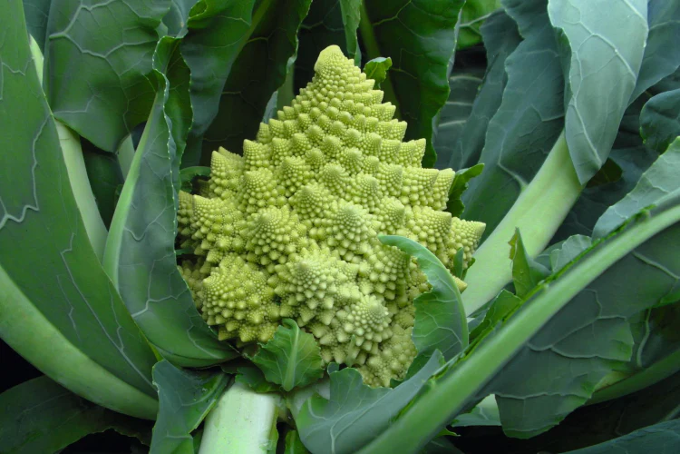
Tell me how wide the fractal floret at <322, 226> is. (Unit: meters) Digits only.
0.135

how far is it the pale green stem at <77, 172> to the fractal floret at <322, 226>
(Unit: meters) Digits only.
0.113

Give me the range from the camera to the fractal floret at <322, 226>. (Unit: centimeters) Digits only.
40.5

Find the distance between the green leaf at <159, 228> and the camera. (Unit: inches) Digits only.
15.2

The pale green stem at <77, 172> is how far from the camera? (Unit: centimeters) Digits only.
40.1

